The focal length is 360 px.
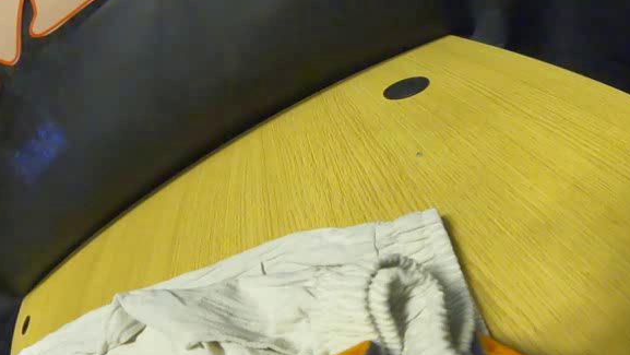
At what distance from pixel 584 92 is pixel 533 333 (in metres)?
0.254

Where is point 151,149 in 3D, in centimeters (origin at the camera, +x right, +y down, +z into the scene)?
(-26.8, -5.4, 51.8)

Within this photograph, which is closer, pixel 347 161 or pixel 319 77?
pixel 347 161

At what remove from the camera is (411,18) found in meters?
0.491

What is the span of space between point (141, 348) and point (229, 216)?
6.51 inches

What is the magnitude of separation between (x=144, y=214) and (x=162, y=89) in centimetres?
20.5

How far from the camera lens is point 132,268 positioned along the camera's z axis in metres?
0.359

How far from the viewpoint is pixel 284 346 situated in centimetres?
15.6

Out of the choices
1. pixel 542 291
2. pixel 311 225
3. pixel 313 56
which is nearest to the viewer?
pixel 542 291

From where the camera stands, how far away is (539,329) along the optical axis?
113mm

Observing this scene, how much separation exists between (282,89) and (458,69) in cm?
26.2

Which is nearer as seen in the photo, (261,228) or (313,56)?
(261,228)

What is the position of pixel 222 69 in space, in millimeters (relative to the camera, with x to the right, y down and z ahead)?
(-146, -179, 488)

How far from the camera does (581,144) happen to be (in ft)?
0.621

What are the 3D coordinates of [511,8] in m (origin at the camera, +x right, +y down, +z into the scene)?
(0.321, -0.359, 0.486)

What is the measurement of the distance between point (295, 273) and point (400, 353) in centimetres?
9.7

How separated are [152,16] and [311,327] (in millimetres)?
494

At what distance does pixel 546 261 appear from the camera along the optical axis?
138 mm

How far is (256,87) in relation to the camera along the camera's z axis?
1.685 ft

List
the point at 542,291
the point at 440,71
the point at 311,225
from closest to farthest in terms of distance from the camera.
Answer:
the point at 542,291 < the point at 311,225 < the point at 440,71

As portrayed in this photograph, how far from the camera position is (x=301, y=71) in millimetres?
513

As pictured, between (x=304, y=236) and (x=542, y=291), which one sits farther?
(x=304, y=236)

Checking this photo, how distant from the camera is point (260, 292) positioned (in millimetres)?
191
